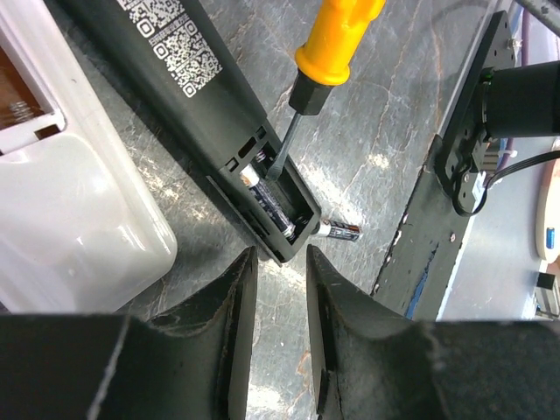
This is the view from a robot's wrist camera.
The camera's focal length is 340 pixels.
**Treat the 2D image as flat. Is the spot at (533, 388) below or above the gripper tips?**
below

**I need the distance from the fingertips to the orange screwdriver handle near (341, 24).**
92 millimetres

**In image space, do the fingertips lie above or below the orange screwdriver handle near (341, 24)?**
below

